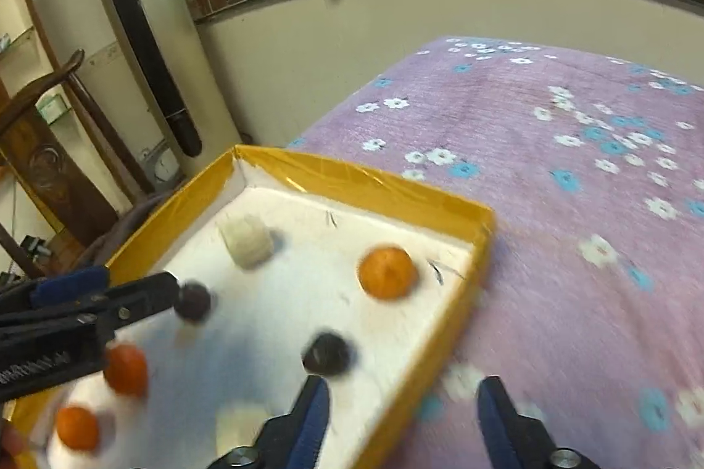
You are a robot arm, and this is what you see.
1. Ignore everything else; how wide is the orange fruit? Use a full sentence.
Measured across, the orange fruit comes to 3 centimeters.
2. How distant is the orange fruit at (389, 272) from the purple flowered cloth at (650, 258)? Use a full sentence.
The straight-line distance between the purple flowered cloth and the orange fruit is 17 centimeters.
